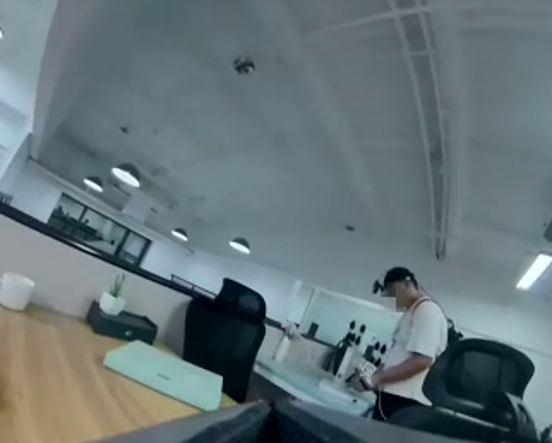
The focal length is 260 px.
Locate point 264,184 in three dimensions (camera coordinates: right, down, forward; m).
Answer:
(-0.206, -0.697, 4.901)

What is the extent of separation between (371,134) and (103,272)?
3.135 metres

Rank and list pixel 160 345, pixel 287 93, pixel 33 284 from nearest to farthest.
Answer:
pixel 33 284 < pixel 160 345 < pixel 287 93

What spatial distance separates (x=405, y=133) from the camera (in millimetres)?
2836

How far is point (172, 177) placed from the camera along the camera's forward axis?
5.578 m

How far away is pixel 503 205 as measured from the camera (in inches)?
109.60

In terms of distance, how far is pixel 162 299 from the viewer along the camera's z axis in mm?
1028

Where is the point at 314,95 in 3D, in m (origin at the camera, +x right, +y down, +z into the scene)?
(0.439, -1.456, 2.913)

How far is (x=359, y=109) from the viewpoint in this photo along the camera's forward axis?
9.349 ft

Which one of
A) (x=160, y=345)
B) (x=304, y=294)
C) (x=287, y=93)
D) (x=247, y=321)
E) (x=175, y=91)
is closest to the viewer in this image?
(x=160, y=345)

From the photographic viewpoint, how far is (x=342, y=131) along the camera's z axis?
323.6 cm

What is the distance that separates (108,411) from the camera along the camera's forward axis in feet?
1.137

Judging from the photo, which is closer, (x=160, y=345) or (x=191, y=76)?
(x=160, y=345)

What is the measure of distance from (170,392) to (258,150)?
388.6cm

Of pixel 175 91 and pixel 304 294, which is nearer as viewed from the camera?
pixel 175 91

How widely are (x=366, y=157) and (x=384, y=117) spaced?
713mm

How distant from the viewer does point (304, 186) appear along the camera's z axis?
453.6 centimetres

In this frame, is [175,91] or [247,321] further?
[175,91]

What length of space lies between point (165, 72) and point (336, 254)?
4.492m

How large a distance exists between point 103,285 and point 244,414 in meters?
0.990

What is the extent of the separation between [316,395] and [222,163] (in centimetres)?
422.9

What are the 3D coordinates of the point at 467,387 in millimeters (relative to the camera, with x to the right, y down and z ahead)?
(420, 334, 409)

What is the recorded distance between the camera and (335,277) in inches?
211.09
